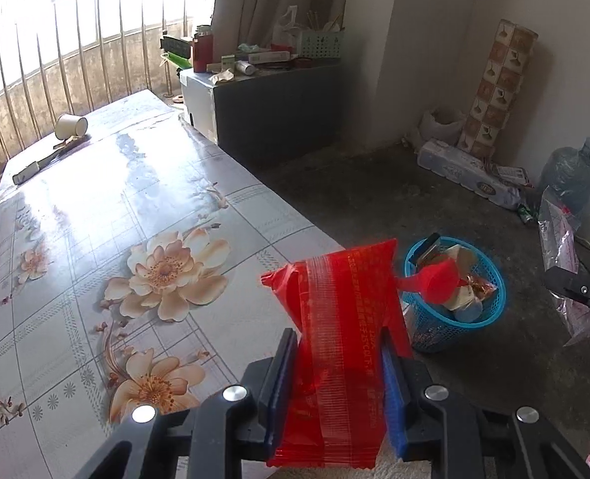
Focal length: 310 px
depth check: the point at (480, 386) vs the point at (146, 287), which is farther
point at (480, 386)
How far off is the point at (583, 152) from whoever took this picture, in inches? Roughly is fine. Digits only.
32
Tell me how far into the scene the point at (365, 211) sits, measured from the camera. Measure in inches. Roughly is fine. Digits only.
42
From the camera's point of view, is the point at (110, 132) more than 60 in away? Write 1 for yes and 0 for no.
0
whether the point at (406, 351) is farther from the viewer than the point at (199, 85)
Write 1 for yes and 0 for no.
0
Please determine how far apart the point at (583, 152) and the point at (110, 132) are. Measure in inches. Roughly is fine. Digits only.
64
